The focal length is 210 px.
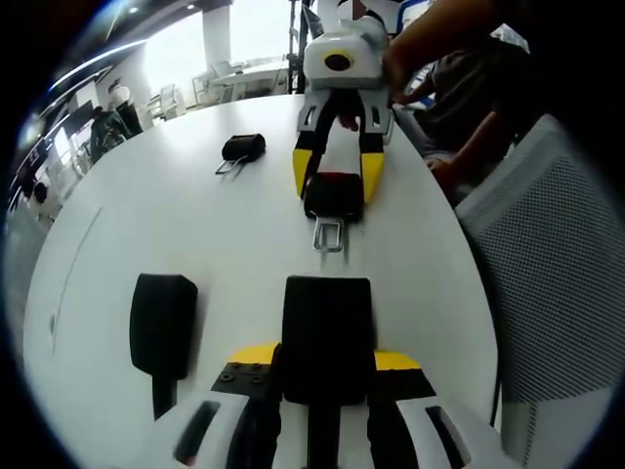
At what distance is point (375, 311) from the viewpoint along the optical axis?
0.135 meters

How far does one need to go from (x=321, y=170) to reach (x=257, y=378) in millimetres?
211

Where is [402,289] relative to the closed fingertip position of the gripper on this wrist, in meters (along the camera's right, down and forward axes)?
(0.056, -0.029, 0.029)

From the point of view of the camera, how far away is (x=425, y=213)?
19.1 centimetres

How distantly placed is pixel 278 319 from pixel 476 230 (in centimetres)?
21.2

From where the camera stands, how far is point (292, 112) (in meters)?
0.349

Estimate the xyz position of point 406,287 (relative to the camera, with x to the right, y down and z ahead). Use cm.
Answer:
(6.3, 2.8, 14.5)

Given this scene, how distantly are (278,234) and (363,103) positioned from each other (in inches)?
6.25

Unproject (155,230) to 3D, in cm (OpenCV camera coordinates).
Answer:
(-18.4, -2.2, 17.2)

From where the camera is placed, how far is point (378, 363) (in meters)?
0.084

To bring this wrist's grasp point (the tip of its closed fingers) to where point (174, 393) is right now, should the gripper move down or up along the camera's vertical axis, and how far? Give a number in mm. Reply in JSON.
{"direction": "down", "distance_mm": 42}

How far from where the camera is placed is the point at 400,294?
142mm

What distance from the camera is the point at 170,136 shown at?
1.107ft

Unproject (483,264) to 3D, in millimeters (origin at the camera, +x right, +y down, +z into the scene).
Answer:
(165, 14, 165)

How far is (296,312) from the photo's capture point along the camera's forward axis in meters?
0.103

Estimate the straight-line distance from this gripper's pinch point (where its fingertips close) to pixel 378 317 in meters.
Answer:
0.041

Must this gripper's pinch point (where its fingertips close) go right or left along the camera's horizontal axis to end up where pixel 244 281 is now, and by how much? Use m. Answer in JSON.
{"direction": "left", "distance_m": 0.062}

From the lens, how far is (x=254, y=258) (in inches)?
6.16

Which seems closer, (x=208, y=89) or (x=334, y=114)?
(x=334, y=114)

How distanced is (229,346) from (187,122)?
565 mm

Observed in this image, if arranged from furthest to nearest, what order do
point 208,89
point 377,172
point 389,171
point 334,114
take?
point 208,89
point 389,171
point 334,114
point 377,172

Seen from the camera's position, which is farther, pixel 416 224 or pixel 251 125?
pixel 251 125

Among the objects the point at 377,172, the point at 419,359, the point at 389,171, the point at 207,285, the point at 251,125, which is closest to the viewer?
the point at 419,359

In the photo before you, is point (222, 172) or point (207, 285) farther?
point (222, 172)

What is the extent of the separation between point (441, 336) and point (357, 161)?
212 mm

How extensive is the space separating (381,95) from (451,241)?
16.5 centimetres

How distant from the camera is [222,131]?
30.8 cm
